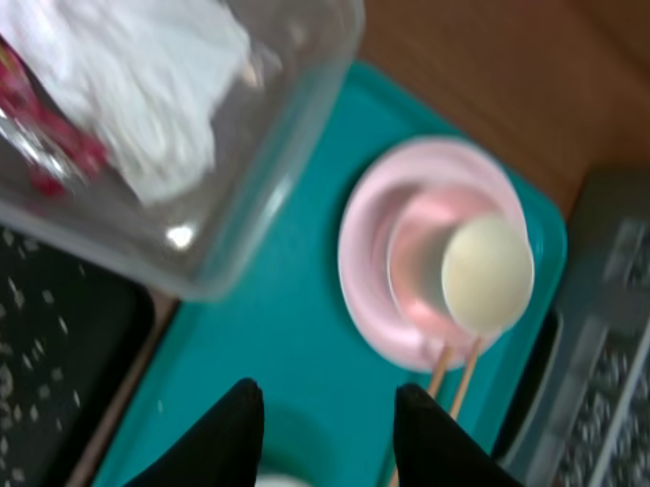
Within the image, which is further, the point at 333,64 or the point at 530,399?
the point at 530,399

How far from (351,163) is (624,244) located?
10.21 inches

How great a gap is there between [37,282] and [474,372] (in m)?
0.352

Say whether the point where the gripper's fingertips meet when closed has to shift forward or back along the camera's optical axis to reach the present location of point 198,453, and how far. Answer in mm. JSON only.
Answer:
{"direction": "back", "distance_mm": 33}

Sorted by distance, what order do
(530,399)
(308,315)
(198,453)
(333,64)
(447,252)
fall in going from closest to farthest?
(198,453) → (333,64) → (447,252) → (308,315) → (530,399)

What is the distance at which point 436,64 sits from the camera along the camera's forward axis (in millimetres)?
379

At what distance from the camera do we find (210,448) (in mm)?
63

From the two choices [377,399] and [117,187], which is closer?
[117,187]

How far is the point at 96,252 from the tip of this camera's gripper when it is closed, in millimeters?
151

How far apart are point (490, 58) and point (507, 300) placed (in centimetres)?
23.8

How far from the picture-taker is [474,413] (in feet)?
1.315

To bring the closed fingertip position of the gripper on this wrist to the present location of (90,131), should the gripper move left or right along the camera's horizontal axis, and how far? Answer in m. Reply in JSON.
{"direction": "left", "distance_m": 0.136}

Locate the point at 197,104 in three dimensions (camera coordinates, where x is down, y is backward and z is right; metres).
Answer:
(-0.089, -0.284, -0.082)

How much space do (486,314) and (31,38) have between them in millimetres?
311

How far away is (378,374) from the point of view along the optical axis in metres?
0.361

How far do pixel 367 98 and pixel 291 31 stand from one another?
0.085m

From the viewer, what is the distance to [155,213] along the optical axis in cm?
29.0

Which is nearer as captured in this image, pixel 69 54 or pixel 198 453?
pixel 198 453

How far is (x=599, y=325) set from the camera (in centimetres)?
37.3

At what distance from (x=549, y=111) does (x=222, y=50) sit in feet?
1.057

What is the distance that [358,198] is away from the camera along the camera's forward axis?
33.1cm

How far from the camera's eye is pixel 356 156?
349mm

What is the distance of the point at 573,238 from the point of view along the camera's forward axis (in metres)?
0.430

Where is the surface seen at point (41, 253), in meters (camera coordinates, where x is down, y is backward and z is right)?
(0.006, -0.271, -0.174)

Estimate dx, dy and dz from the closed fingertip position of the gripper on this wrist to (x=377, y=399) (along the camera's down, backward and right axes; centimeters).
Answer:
(9.5, -26.6, 4.3)

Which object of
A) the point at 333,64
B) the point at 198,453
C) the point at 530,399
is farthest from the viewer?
the point at 530,399

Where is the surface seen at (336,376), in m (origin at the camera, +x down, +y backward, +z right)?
(0.105, -0.348, 0.009)
